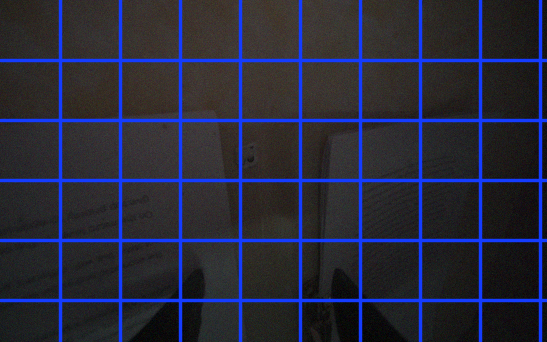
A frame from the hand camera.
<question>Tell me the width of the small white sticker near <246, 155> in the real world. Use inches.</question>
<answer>0.5 inches.</answer>
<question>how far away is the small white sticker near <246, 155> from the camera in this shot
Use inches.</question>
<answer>3.9 inches.</answer>
